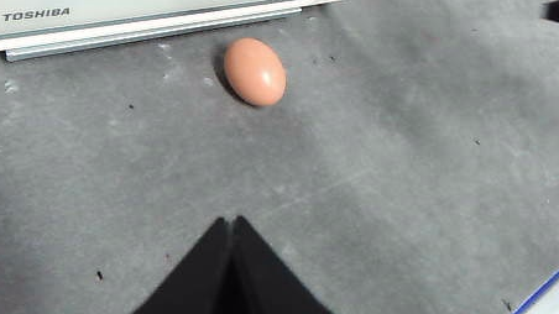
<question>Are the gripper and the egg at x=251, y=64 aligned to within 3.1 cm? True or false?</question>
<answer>False.</answer>
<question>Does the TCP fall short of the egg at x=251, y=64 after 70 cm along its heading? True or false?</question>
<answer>False.</answer>
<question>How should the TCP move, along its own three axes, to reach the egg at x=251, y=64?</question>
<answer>Right: 1.4 cm / down: 5.8 cm / forward: 31.3 cm.</answer>
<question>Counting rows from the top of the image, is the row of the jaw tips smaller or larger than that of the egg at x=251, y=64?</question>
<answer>Larger.</answer>
